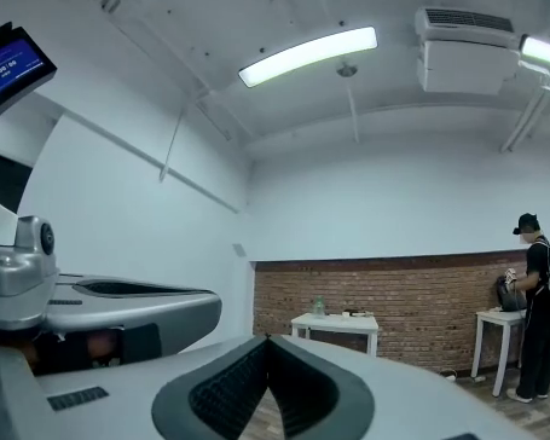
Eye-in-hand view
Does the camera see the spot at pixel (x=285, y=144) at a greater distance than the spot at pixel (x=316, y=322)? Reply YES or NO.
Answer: YES
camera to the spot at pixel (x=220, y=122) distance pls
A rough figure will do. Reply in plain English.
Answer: The depth is 2.5 m.
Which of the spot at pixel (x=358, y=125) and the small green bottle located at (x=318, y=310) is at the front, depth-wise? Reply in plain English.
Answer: The small green bottle located at (x=318, y=310), it seems.
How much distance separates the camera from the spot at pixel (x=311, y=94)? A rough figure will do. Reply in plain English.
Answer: 2.2 m, roughly.
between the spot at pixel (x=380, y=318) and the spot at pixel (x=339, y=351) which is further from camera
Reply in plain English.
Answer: The spot at pixel (x=380, y=318) is more distant.
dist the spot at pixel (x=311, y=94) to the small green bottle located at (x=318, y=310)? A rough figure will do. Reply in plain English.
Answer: My estimate is 2.6 m.
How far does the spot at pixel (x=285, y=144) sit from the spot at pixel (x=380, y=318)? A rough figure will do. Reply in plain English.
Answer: Estimated: 2.7 m.
